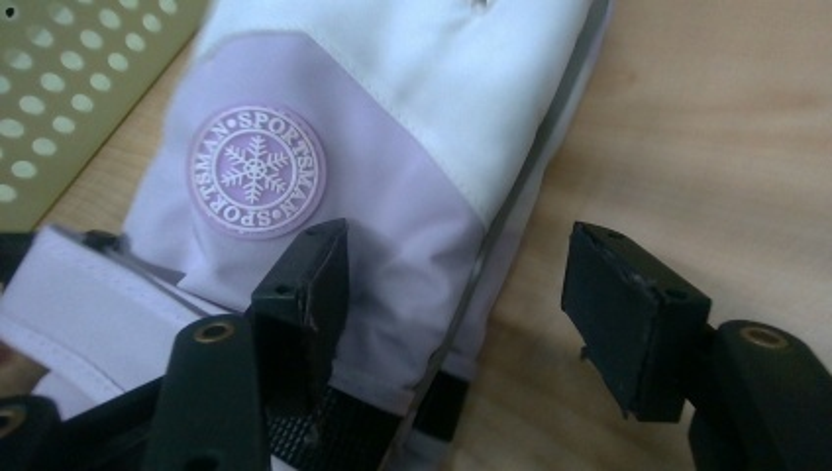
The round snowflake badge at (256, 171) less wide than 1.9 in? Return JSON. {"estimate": true}
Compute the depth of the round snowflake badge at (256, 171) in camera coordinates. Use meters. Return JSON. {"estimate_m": 0.095}
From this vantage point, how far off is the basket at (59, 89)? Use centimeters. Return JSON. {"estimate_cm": 22.1}
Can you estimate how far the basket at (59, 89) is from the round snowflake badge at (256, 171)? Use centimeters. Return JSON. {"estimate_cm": 20.5}
